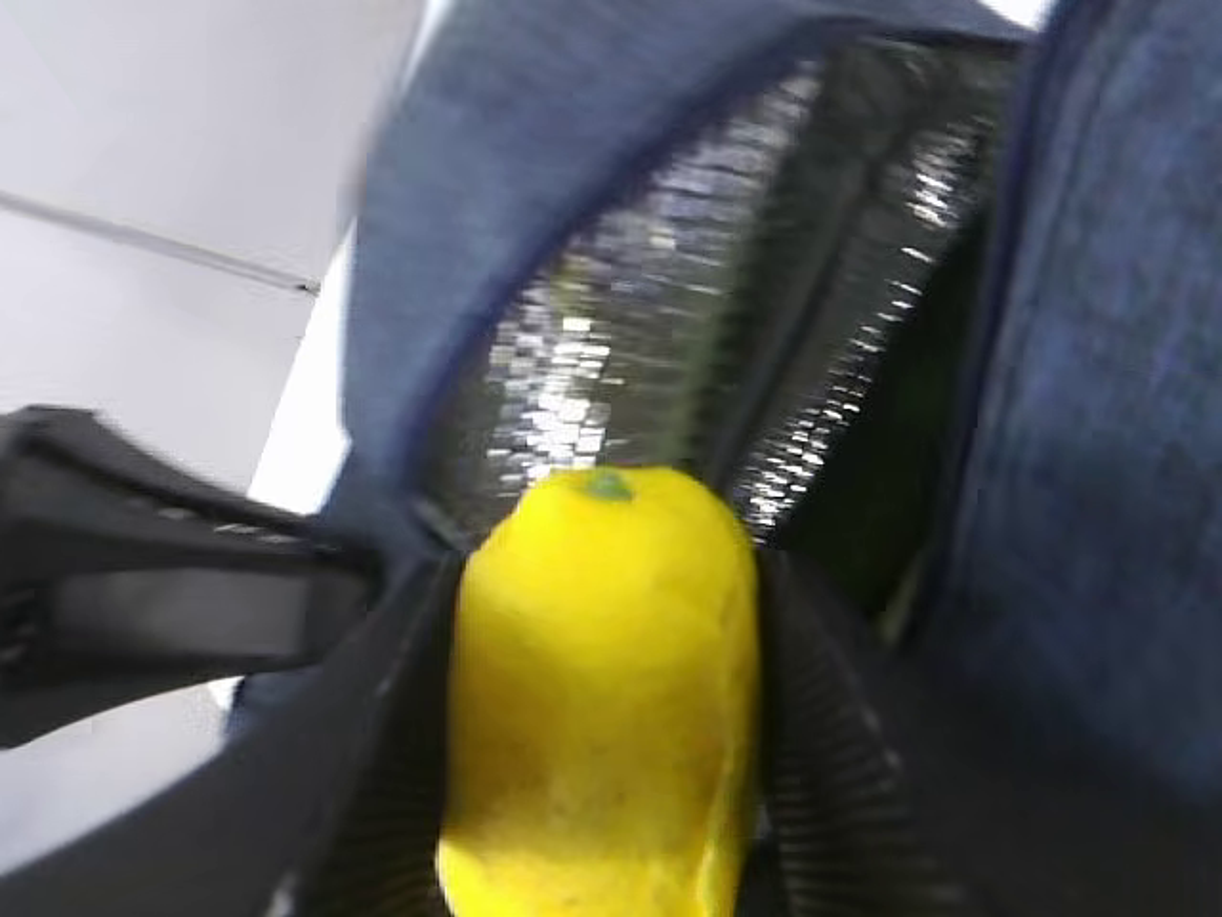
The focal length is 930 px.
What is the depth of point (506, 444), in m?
0.153
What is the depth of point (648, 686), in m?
0.099
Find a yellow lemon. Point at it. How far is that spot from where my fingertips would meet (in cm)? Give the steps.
Where the fingertips would meet: at (606, 620), depth ≈ 12.1 cm
Yellow lemon: at (600, 793), depth ≈ 9.9 cm
Ahead = object depth - fingertip depth = 9.9 - 12.1 = -2.2 cm
Right of the fingertips ≈ 0.0 cm
Down from the fingertips ≈ 1.4 cm
Distance = √(ahead² + right² + down²) = √((-2.2)² + 0.0² + 1.4²) = 2.6 cm
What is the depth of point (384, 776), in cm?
8.3
